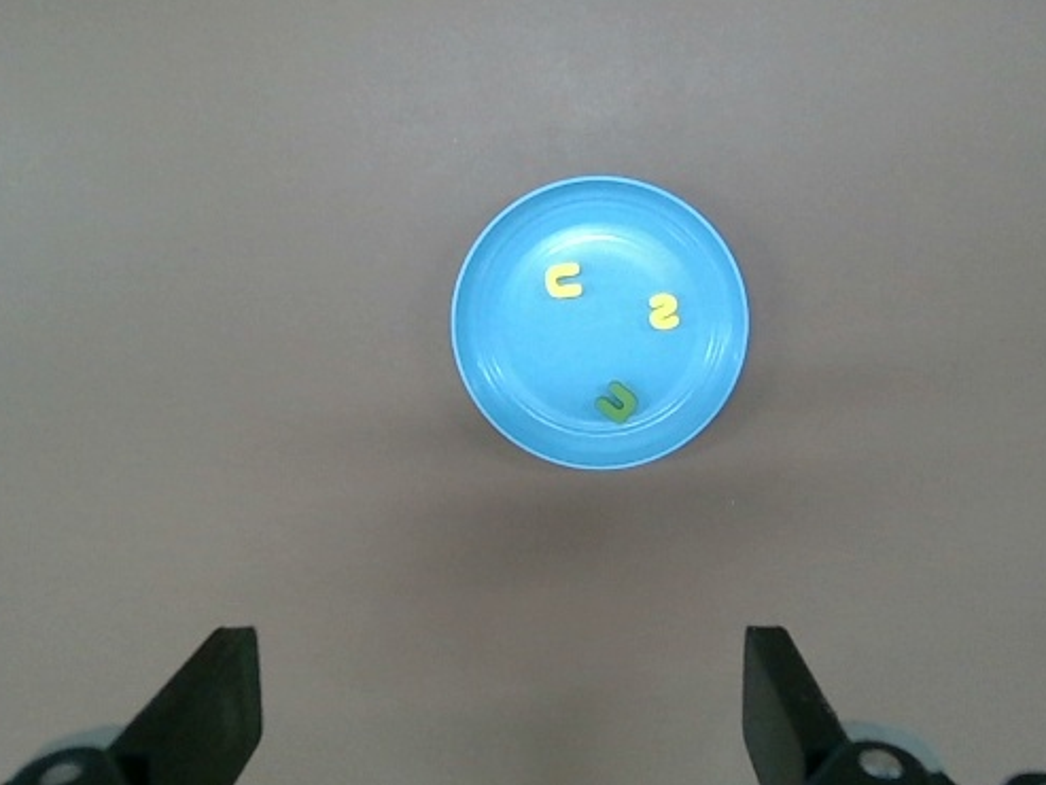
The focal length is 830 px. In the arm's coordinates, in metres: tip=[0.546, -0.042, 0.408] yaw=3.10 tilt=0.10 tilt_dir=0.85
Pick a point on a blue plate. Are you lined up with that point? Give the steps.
Blue plate: at (599, 312)
Spot straight below the gripper: (578, 325)
Error right in the picture ≈ 0.014 m
Error up in the picture ≈ 0.009 m
Picture right, in the arm's axes = (cos(yaw), sin(yaw)) = (cos(3.10), sin(3.10)) = (-0.999, 0.042)
Picture up, in the arm's axes = (-sin(yaw), cos(yaw)) = (-0.042, -0.999)
Move = error right × picture right + error up × picture up = 0.014 × (-0.999, 0.042) + 0.009 × (-0.042, -0.999) = (-0.014, -0.008) m
Goal = tip + move = (0.546, -0.042) + (-0.014, -0.008) = (0.532, -0.050) m
Distance to move = √((-0.014)² + (-0.008)²) = 0.016 m
Lined up (within 0.02 m)? 0.016 < 0.02, so yes
